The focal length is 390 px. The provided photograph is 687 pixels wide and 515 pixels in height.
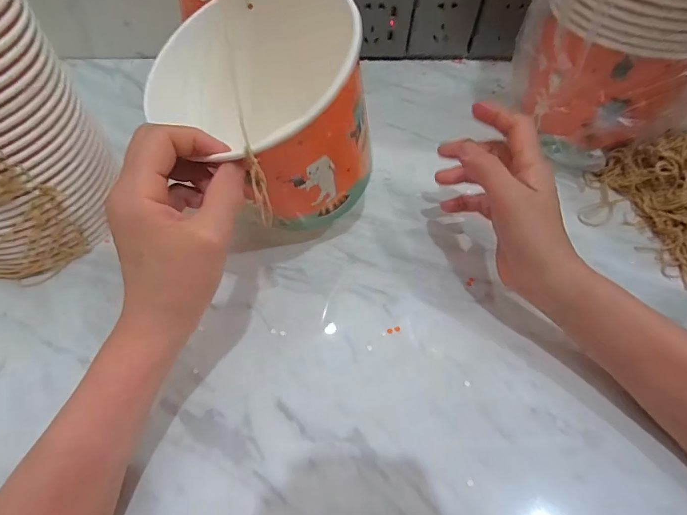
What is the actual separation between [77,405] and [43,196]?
0.19 meters

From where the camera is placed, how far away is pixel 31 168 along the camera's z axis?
29.4 cm

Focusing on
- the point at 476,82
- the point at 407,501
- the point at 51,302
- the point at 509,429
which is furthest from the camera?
the point at 476,82

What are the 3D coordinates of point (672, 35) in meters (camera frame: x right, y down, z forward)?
(0.266, -0.179, 0.348)

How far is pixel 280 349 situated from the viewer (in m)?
0.33

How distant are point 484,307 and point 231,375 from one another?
0.763ft

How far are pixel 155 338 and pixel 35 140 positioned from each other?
0.20 m

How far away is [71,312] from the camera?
0.34m

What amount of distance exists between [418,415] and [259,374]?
13.0 cm

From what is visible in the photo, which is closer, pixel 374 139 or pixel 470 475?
pixel 470 475

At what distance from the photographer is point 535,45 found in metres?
0.42

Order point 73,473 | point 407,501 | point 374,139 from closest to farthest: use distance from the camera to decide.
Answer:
point 73,473, point 407,501, point 374,139

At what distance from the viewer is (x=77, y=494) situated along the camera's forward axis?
0.681ft

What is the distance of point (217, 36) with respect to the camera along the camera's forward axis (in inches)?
12.99

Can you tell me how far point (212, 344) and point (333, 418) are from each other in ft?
0.40

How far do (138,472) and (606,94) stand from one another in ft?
1.70

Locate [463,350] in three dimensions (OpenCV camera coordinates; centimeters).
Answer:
(10.1, 8.0, 33.5)

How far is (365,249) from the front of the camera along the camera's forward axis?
0.39 m

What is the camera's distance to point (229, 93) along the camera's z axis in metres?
0.36

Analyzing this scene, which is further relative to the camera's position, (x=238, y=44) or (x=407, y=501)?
(x=238, y=44)

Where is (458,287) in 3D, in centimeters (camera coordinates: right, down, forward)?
(10.6, 2.9, 36.9)

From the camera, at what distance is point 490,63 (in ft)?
1.94

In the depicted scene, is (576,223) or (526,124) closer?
(526,124)
